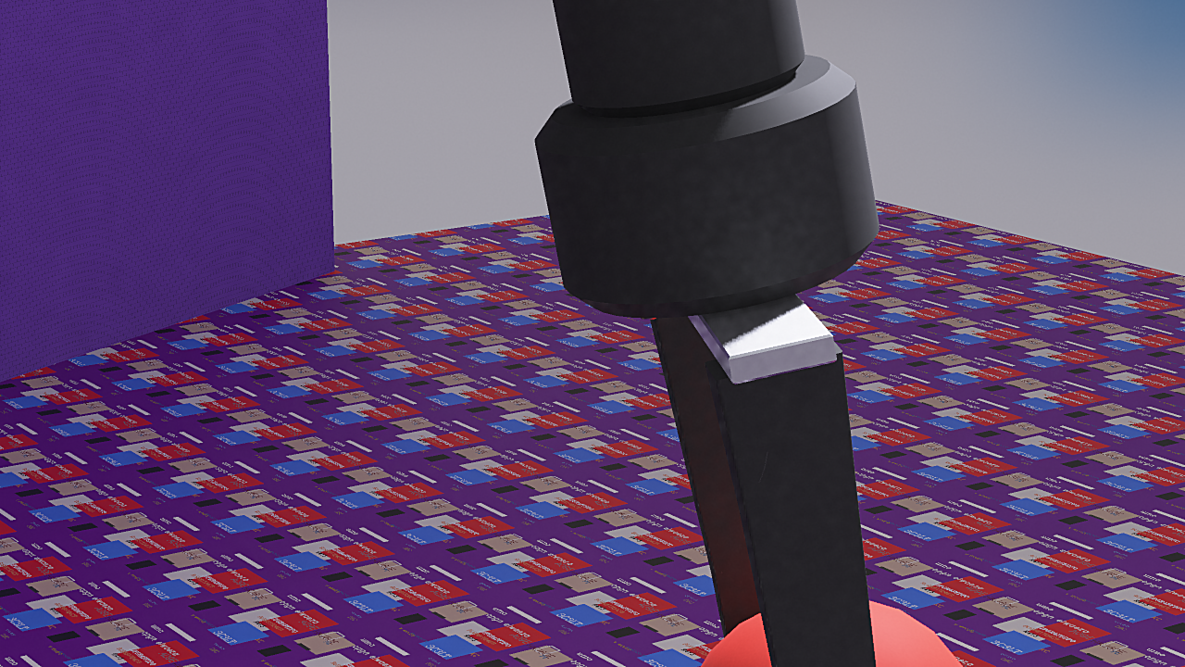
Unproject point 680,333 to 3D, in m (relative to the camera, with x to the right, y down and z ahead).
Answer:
(0.021, 0.000, 0.631)

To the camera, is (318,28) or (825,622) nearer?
(825,622)

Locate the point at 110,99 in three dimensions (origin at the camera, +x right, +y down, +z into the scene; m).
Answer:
(-0.964, -0.468, 5.206)

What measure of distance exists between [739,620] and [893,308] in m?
4.970

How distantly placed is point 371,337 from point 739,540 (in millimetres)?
4733

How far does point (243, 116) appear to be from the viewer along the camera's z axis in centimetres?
558.6

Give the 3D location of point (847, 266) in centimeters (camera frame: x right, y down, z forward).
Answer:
(5.5, -1.5, 56.3)

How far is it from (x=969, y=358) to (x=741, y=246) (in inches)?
184.01

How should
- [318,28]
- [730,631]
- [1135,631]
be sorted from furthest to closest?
1. [318,28]
2. [1135,631]
3. [730,631]

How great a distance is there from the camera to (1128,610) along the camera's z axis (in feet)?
12.392

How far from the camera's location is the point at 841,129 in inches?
21.81

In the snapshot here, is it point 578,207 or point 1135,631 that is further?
point 1135,631

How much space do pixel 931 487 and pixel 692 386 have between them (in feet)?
12.347

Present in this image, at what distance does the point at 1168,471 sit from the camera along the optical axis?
4.430 m

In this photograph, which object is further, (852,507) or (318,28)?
(318,28)

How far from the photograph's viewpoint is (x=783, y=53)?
21.80 inches

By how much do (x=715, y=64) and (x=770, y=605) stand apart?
0.375 feet

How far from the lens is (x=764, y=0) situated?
0.548 m

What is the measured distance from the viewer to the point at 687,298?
1.800ft

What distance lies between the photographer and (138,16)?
17.219 feet

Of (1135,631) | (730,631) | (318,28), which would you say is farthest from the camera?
(318,28)

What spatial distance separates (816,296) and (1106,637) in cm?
208.5

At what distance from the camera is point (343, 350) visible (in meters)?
5.248
